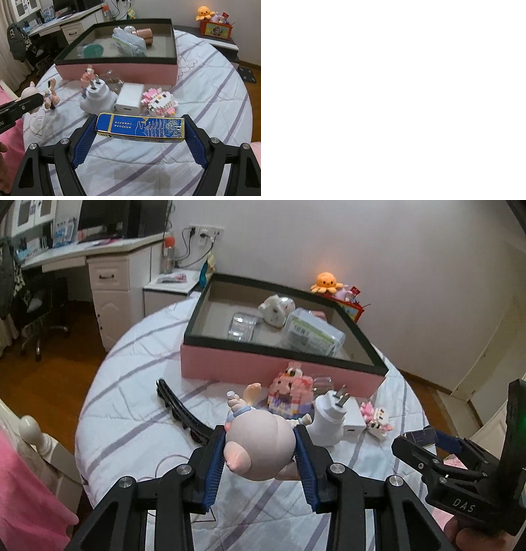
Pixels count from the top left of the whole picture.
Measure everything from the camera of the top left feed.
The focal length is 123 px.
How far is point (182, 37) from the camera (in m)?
0.349
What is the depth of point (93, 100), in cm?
17.1
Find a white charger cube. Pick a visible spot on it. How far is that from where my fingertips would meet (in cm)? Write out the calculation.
Where the fingertips would meet: at (139, 117), depth ≈ 12.9 cm
White charger cube: at (130, 100), depth ≈ 19.0 cm
Forward = object depth - fingertip depth = 19.0 - 12.9 = 6.1 cm
Right of the fingertips ≈ -1.4 cm
Down from the fingertips ≈ -1.2 cm
Distance = √(forward² + right² + down²) = √(6.1² + (-1.4)² + (-1.2)²) = 6.4 cm
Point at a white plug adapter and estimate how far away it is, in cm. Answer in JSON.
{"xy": [97, 97], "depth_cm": 17.2}
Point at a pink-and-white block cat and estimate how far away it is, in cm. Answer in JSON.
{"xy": [160, 102], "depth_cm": 17.3}
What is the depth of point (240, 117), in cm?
15.0
